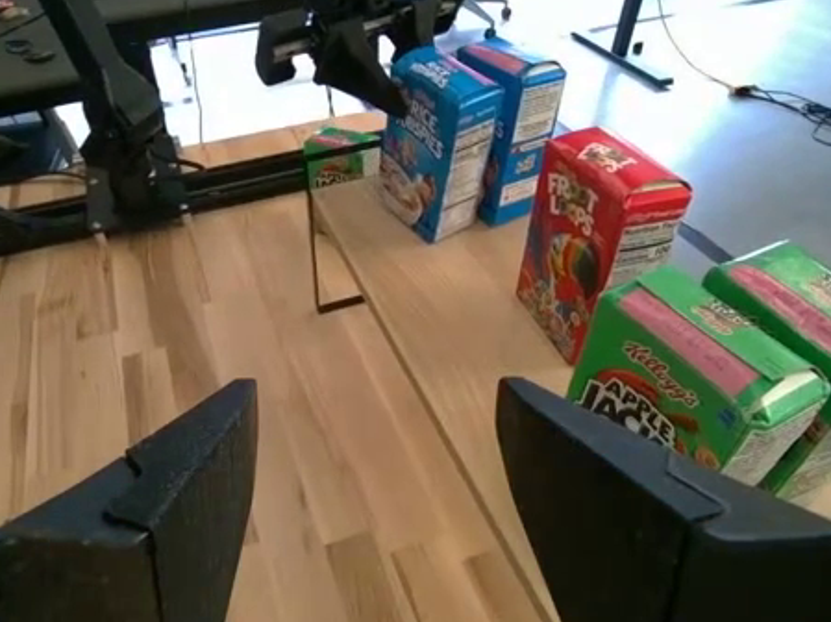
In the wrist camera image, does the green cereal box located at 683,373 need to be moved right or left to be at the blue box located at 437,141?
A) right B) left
B
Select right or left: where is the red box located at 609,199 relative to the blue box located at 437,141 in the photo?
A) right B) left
A
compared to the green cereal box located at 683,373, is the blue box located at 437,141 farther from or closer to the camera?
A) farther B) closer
A
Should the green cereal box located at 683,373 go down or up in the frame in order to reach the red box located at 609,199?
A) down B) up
B
